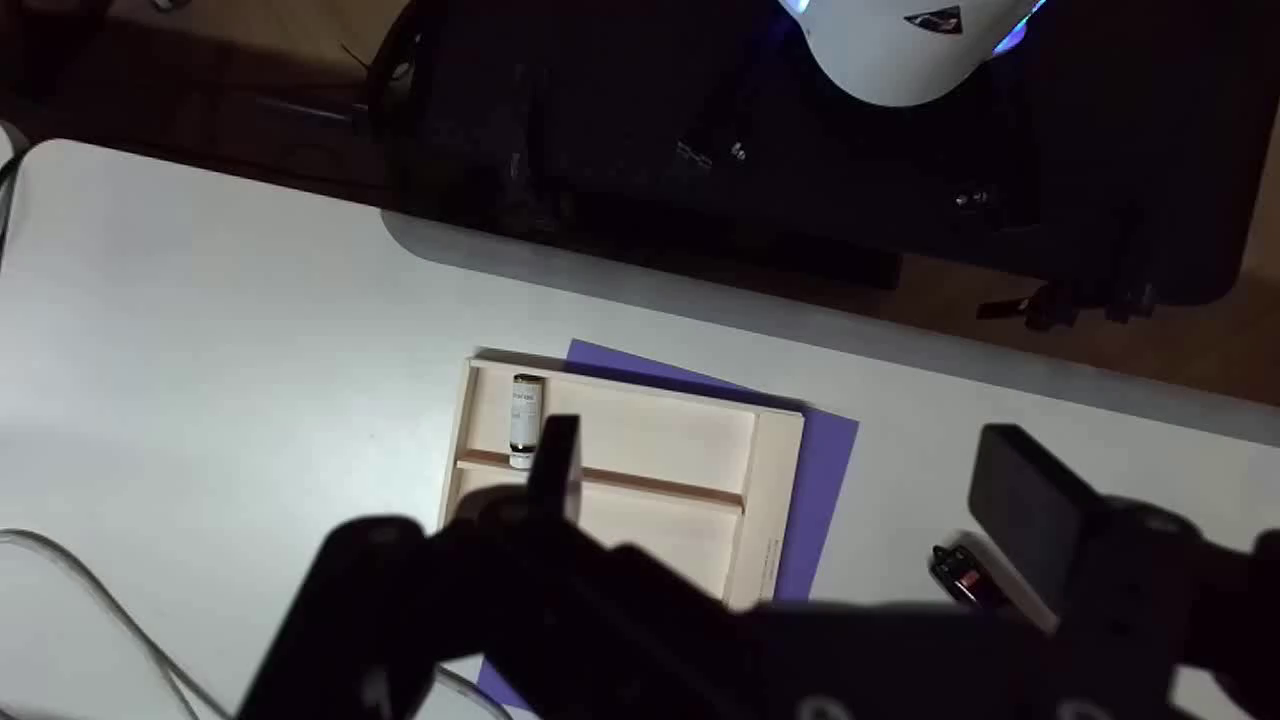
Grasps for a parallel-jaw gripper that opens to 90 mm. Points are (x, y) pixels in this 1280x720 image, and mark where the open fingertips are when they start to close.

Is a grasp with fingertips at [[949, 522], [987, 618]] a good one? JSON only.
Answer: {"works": true}

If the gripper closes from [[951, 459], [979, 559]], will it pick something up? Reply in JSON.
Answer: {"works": false, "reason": "finger_hits_object"}

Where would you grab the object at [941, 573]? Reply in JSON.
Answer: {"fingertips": [[936, 598], [989, 558]]}

